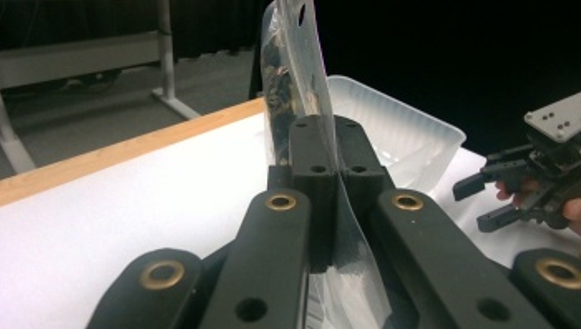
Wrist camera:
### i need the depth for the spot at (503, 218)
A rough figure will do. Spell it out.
thirty-eight centimetres

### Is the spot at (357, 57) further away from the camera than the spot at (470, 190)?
yep

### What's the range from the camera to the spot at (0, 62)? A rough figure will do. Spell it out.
one hundred thirty-eight centimetres

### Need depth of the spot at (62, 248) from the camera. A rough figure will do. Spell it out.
thirty-six centimetres

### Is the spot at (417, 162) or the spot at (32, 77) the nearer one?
the spot at (417, 162)

